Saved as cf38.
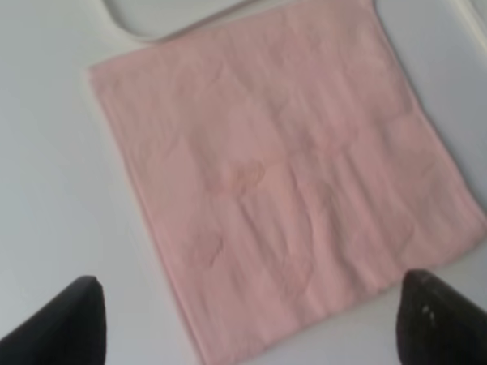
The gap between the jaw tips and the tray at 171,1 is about 13.5 inches.
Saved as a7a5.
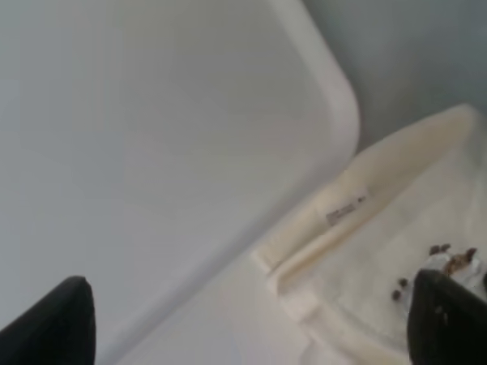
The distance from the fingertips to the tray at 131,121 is 4.8 inches.
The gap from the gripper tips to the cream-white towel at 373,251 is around 6.5 inches.
